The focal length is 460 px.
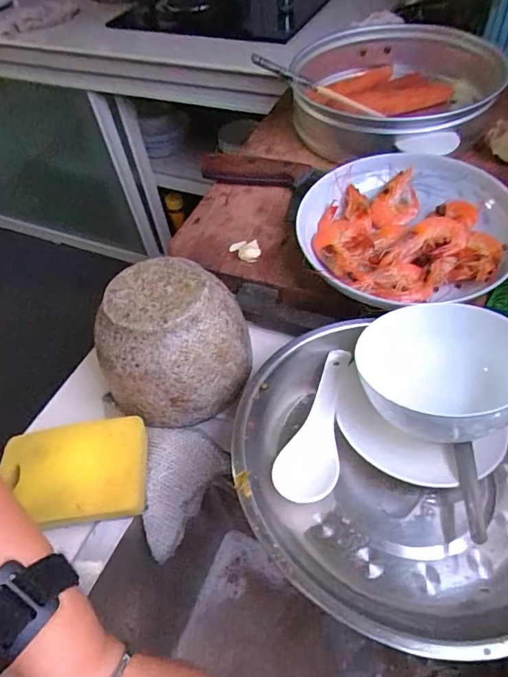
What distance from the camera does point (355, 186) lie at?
46.1cm

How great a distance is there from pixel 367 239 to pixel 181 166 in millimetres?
987

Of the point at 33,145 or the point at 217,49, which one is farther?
the point at 33,145

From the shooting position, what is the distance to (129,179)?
1.424 meters

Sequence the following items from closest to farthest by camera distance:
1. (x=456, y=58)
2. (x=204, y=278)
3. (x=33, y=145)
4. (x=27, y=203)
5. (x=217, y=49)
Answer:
1. (x=204, y=278)
2. (x=456, y=58)
3. (x=217, y=49)
4. (x=33, y=145)
5. (x=27, y=203)

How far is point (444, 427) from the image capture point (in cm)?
28.0

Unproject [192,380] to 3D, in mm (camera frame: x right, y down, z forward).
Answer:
(-45, 30, 340)

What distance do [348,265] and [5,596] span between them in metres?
0.323

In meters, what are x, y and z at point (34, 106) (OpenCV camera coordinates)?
(-0.696, -0.736, 1.450)

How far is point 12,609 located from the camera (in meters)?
0.227

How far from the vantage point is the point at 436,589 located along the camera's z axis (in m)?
0.272

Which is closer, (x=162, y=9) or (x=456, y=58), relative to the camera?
(x=456, y=58)

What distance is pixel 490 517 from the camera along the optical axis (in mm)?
302

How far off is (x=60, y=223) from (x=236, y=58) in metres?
1.128

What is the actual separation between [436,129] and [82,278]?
154.3 centimetres

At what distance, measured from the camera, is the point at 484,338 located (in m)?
0.326

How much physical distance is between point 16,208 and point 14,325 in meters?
0.457

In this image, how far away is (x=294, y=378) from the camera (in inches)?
14.26

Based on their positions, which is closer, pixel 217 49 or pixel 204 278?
pixel 204 278

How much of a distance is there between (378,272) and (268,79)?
59.0 centimetres

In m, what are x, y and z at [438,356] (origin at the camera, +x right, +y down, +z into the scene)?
(0.136, 0.013, 0.337)

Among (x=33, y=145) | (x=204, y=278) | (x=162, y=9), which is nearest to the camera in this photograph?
(x=204, y=278)

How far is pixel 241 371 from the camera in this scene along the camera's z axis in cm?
37.7
